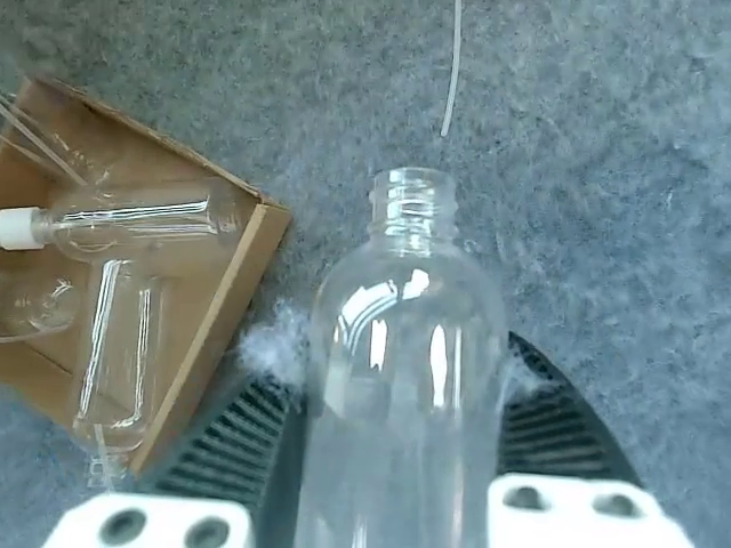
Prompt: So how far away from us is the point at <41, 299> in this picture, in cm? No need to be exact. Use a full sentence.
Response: The camera is separated from the point at <41, 299> by 32 cm.

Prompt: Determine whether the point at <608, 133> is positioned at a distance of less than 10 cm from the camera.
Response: No

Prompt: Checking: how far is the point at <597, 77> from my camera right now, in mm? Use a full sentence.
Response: The distance from the camera to the point at <597, 77> is 251 mm.

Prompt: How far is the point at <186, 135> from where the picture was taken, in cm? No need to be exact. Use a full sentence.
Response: The z-distance from the camera to the point at <186, 135> is 30 cm.

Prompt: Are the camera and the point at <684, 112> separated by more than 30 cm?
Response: No

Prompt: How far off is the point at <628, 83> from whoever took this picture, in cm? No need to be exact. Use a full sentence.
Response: The point at <628, 83> is at a depth of 25 cm.

